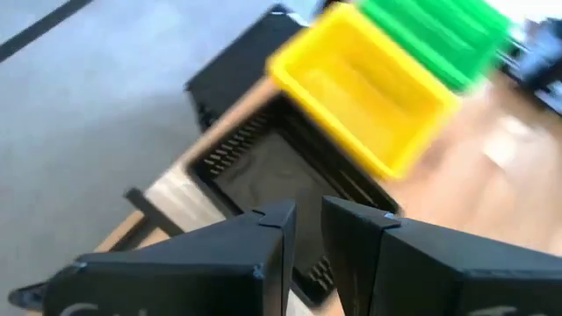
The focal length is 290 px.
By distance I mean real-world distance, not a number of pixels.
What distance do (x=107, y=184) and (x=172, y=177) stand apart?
104.2 centimetres

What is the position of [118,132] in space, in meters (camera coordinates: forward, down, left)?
(1.201, -0.115, 0.702)

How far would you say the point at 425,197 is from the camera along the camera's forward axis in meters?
0.492

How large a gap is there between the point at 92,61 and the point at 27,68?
25.1 cm

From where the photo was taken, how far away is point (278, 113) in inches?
11.53

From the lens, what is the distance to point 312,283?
0.237 meters

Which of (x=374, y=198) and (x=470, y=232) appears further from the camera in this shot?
(x=470, y=232)

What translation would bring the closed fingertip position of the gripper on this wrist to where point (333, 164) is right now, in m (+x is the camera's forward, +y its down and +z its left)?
(0.175, -0.015, -0.040)

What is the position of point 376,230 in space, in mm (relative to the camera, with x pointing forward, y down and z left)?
(65, 16, -22)

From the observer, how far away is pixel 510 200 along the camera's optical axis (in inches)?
20.54

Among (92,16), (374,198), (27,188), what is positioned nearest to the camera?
(374,198)

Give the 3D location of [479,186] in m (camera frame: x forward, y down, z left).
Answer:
(0.518, 0.049, -0.361)

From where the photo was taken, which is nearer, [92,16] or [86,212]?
[86,212]

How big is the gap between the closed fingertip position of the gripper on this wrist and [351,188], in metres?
0.184

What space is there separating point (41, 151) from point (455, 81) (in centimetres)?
142.0

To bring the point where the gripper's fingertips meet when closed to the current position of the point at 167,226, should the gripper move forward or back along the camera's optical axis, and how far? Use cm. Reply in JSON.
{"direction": "forward", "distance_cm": 13.7}

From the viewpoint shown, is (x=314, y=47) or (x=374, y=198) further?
(x=314, y=47)

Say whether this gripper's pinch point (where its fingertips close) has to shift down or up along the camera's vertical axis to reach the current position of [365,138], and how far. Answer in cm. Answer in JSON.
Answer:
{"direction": "up", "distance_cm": 4.4}

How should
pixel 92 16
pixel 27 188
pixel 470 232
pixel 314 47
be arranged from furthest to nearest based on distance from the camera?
1. pixel 92 16
2. pixel 27 188
3. pixel 470 232
4. pixel 314 47

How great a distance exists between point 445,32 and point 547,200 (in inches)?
16.52

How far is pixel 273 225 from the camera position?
7.4 cm

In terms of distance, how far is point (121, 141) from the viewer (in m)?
1.194

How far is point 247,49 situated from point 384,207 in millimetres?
763

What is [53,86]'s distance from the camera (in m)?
1.207

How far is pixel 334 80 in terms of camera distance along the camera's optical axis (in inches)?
13.16

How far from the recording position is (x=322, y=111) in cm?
26.2

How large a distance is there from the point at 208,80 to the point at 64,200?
2.574 feet
